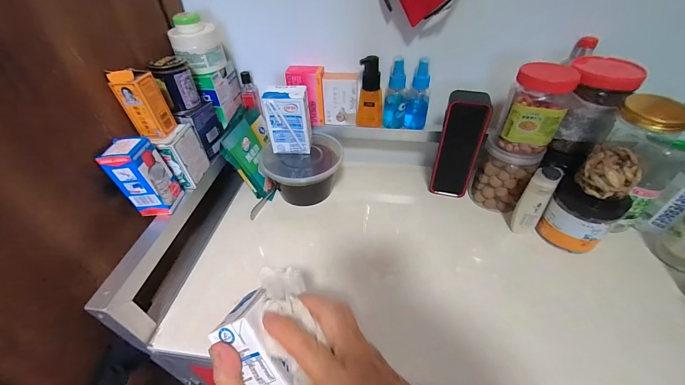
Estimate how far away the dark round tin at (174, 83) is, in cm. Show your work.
Edges: (162, 57), (191, 109)
True size ≈ 8.3 cm
Size in pixels = √((191 - 162)² + (109 - 57)²) = 60 px
Focal length ≈ 300 px
Depth = focal length × true size / size in pixels = 300 × 8.3 / 60 = 41.5 cm
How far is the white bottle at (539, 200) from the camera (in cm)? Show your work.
Edges: (552, 166), (516, 233)
True size ≈ 11.3 cm
Size in pixels = √((552 - 516)² + (233 - 166)²) = 76 px
Depth = focal length × true size / size in pixels = 300 × 11.3 / 76 = 44.6 cm
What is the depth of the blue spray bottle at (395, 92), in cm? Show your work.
Edges: (398, 58), (392, 128)
True size ≈ 12.2 cm
Size in pixels = √((398 - 392)² + (128 - 58)²) = 70 px
Depth = focal length × true size / size in pixels = 300 × 12.2 / 70 = 52.3 cm
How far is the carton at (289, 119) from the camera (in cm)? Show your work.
Edges: (282, 85), (291, 153)
True size ≈ 11.2 cm
Size in pixels = √((291 - 282)² + (153 - 85)²) = 69 px
Depth = focal length × true size / size in pixels = 300 × 11.2 / 69 = 48.7 cm
